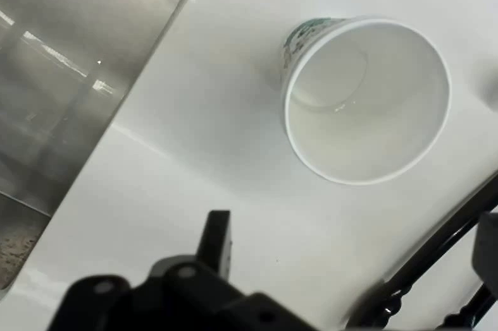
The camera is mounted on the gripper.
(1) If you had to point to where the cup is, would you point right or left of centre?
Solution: right
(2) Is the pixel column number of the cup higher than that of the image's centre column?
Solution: yes
